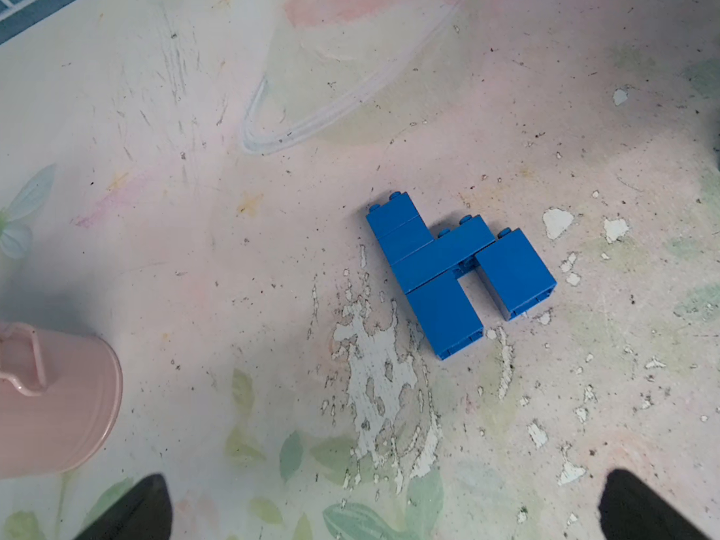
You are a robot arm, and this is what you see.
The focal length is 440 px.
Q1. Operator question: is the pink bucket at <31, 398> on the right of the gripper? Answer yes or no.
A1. no

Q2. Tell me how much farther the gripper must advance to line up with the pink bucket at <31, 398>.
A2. It's 12.5 cm.

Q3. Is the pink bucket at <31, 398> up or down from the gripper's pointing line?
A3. The gripper should go down.

